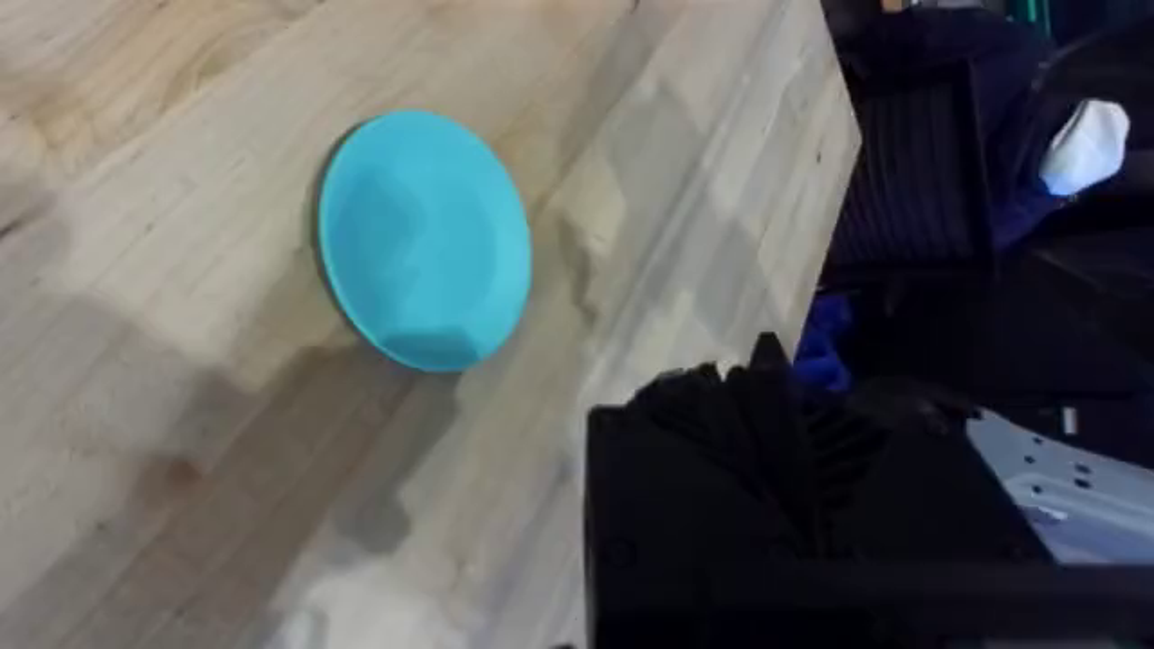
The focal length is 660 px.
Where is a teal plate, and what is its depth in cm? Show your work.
Position in the image: (422, 228)
Opposite edges: (424, 112), (424, 368)
Size in pixels = 368 - 112 = 256 px
Physical size ≈ 11.3 cm
Distance from the camera = focal length × physical size / size in pixels = 660 × 11.3 / 256 = 29.1 cm
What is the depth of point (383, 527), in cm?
27.2
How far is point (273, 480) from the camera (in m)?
0.24
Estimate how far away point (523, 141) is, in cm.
34.9
